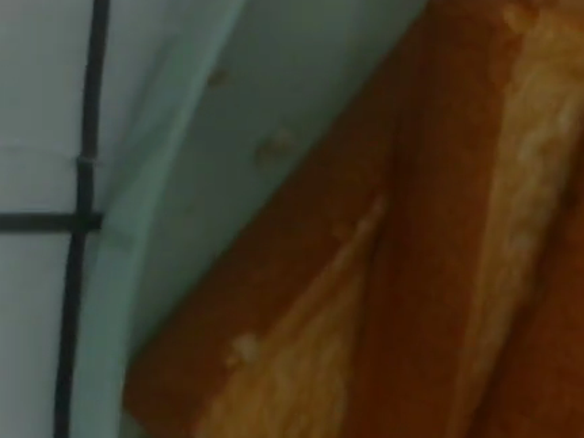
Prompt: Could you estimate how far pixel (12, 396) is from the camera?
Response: 14.7 cm

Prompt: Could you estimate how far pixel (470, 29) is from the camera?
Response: 15.5 cm

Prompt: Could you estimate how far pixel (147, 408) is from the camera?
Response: 14.9 cm

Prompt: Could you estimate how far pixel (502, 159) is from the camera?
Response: 15.1 cm

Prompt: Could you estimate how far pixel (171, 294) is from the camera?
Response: 15.7 cm

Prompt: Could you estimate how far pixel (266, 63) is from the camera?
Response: 16.6 cm

